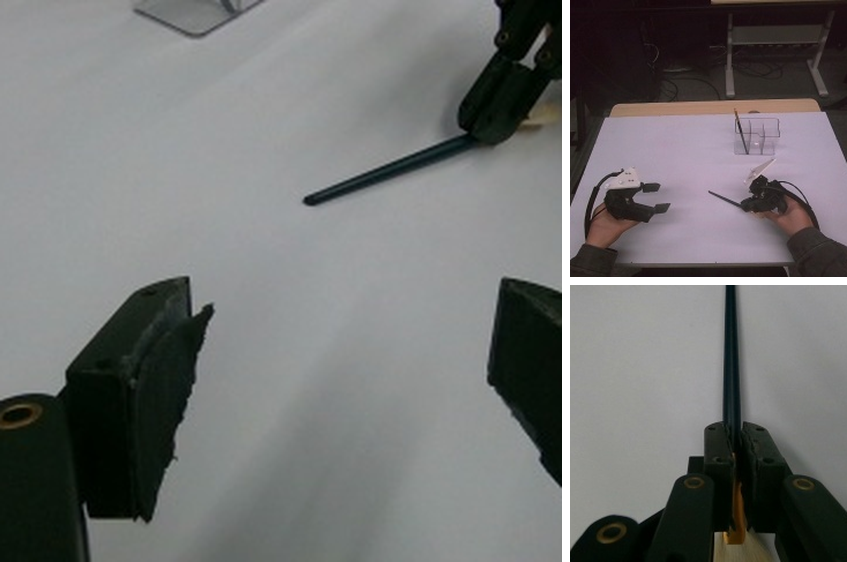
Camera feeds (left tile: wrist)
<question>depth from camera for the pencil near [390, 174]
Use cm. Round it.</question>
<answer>25cm</answer>
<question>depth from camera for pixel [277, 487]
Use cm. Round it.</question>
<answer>17cm</answer>
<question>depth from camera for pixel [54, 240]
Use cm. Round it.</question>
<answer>22cm</answer>
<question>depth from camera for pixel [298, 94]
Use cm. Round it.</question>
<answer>29cm</answer>
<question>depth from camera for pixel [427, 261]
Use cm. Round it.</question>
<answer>23cm</answer>
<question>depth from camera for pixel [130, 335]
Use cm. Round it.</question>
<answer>8cm</answer>
